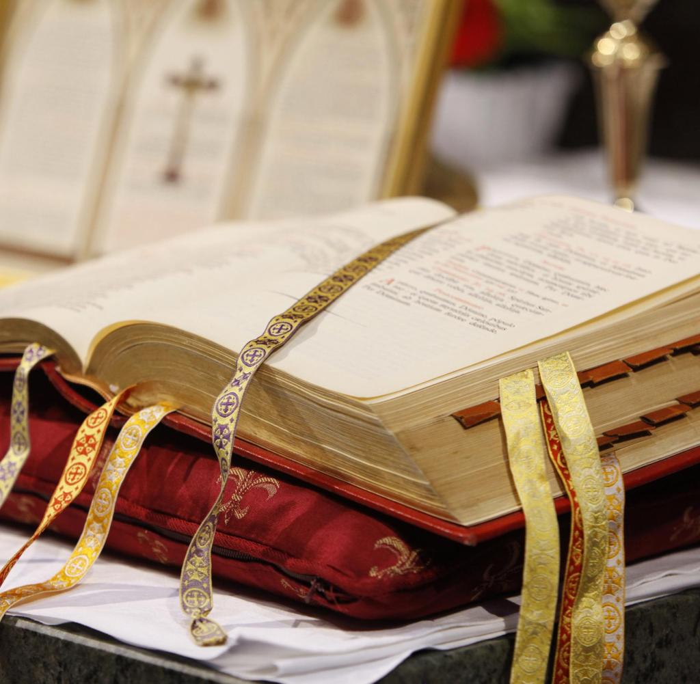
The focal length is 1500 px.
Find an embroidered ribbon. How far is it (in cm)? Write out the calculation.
Position in the image: (230, 415)
Edge pixels: (180, 605), (412, 231)
Apparent size = √((412 − 180)² + (605 − 231)²) = 440 px
Actual size ≈ 27.0 cm
Distance = focal length × actual size / apparent size = 1500 × 27.0 / 440 = 92.0 cm
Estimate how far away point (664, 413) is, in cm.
94.5
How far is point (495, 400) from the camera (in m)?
0.91
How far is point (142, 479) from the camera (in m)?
0.99
